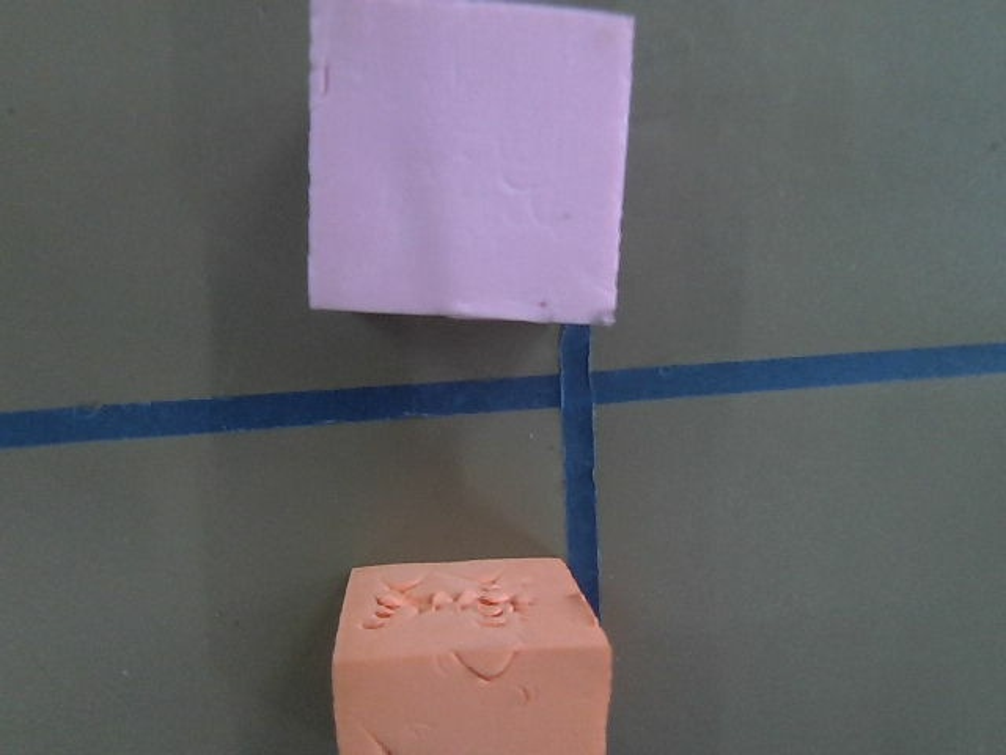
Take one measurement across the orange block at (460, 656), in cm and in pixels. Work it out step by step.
Real span ≈ 6.0 cm
Endpoints: (334, 656), (610, 656)
Apparent span = 610 - 334 = 276 px
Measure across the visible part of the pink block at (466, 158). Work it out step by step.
Real span ≈ 6.3 cm
Endpoints: (309, 151), (624, 167)
Apparent span = √((624 - 309)² + (167 - 151)²) = 315 px
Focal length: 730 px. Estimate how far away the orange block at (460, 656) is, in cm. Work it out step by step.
Distance from the camera = focal length · real span / apparent span = 730 · 6.0 / 276 = 15.9 cm
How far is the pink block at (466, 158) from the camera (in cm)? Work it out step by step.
Distance from the camera = focal length · real span / apparent span = 730 · 6.3 / 315 = 14.6 cm
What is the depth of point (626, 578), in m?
0.224
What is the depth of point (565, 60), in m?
0.144
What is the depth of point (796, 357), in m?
0.223
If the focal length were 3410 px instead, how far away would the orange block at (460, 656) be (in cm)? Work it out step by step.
Distance from the camera = focal length · real span / apparent span = 3410 · 6.0 / 276 = 74.1 cm
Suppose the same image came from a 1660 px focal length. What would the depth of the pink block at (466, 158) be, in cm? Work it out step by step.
Distance from the camera = focal length · real span / apparent span = 1660 · 6.3 / 315 = 33.2 cm
